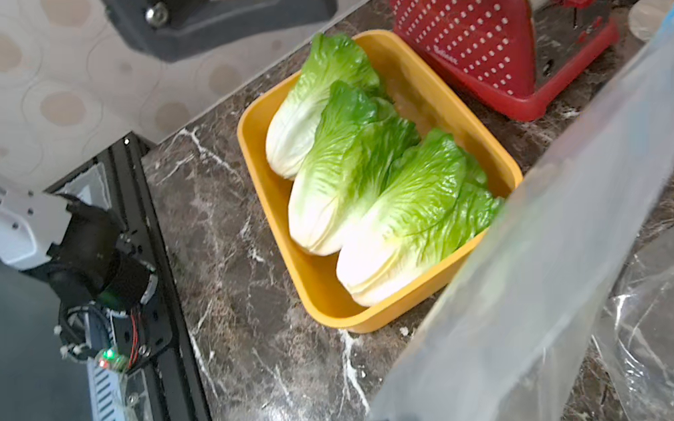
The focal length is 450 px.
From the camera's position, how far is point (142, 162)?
782 millimetres

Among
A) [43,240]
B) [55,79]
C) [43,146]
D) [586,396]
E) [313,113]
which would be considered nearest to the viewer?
[586,396]

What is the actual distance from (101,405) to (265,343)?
210 millimetres

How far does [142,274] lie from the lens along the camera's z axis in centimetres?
60.4

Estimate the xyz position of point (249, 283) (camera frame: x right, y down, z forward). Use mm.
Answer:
(-104, 82, 577)

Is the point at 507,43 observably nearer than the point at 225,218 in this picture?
Yes

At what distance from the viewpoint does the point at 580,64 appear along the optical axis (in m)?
0.503

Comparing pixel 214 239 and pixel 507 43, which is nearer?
pixel 507 43

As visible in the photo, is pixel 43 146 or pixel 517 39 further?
pixel 43 146

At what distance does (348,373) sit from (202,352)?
0.187m

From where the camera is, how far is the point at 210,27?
0.150m

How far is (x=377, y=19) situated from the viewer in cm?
74.7

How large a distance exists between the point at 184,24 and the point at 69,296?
0.470 meters

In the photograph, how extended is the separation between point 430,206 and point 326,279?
15.2cm

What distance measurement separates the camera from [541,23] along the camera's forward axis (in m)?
0.437

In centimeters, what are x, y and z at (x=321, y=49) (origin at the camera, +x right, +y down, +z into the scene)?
(-1.7, -19.0, 56.2)

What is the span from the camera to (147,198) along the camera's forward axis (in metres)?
0.730

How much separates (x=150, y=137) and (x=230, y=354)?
470mm

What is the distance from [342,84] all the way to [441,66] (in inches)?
6.58

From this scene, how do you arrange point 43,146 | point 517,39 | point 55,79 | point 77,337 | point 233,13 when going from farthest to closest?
1. point 43,146
2. point 55,79
3. point 77,337
4. point 517,39
5. point 233,13

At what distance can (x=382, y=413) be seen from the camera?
9.3 centimetres

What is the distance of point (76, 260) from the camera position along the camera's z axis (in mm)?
507

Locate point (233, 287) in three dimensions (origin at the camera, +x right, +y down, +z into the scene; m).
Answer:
(-0.124, 0.088, 0.583)
